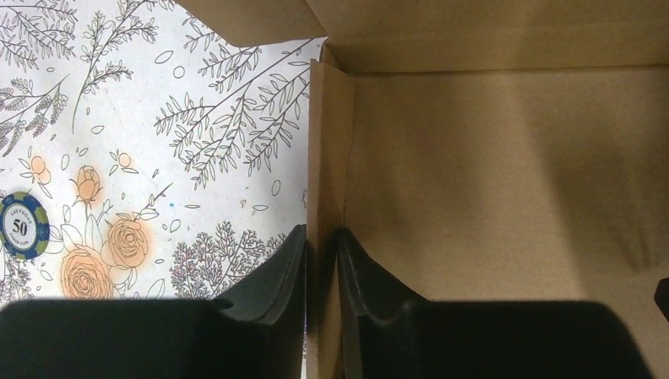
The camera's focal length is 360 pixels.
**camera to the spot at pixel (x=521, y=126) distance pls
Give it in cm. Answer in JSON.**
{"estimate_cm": 12.9}

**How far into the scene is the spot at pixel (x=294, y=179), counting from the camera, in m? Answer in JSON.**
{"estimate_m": 0.158}

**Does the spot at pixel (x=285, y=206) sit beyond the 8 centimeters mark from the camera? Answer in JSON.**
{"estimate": true}

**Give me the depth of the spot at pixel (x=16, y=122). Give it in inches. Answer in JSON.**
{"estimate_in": 8.1}

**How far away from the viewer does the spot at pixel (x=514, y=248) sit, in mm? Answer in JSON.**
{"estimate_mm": 134}

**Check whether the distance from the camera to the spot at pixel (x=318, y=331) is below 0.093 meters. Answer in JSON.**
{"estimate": false}

